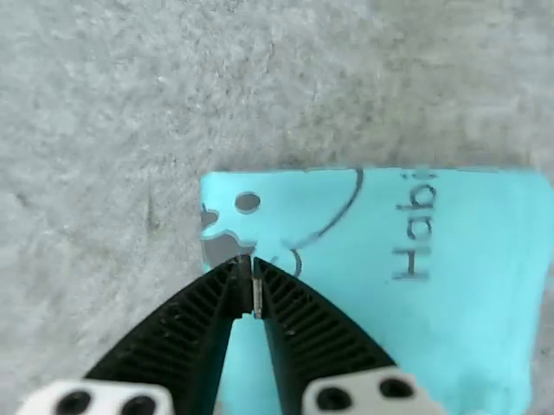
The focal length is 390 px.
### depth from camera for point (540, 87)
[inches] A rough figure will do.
9 in.

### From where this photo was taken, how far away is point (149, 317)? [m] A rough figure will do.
0.10 m.

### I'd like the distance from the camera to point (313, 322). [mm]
97 mm.

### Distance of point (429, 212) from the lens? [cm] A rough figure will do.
17 cm.

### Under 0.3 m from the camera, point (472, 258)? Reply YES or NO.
YES.

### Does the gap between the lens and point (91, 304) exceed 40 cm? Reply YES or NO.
NO.

